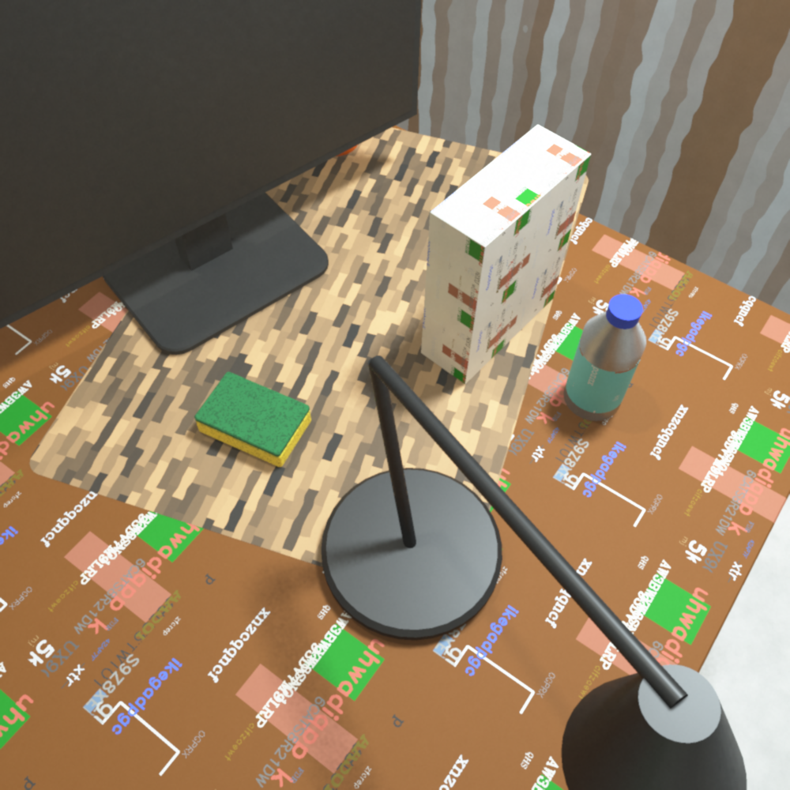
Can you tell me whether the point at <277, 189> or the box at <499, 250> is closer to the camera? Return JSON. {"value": "box at <499, 250>"}
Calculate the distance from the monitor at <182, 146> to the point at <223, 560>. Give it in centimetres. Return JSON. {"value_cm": 39.6}
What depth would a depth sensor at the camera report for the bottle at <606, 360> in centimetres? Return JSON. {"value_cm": 77.1}
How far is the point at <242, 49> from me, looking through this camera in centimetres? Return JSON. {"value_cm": 77.6}
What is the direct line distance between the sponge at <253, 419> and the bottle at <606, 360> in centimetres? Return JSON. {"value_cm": 34.0}
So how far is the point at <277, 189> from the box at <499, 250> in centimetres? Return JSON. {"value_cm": 40.3}
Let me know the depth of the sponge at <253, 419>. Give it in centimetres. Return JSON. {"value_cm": 81.9}
